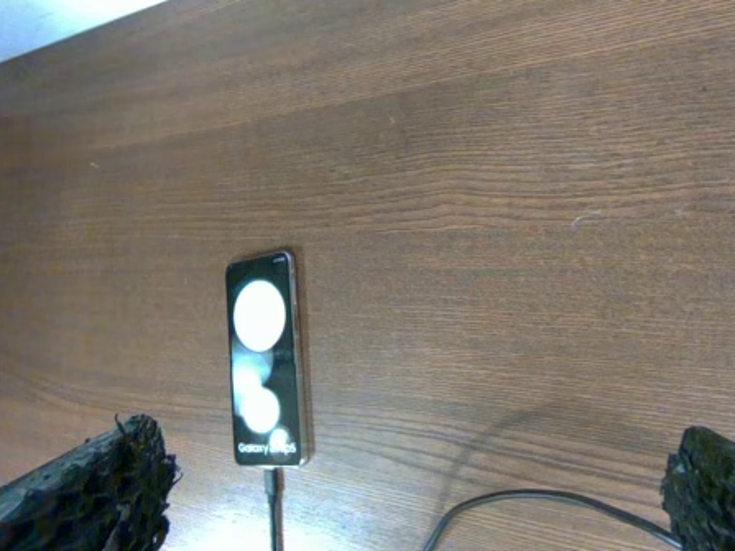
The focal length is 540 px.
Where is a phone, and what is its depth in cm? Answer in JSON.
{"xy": [270, 428], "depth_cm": 41.2}
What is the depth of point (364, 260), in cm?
39.8
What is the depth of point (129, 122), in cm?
55.8
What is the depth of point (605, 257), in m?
0.317
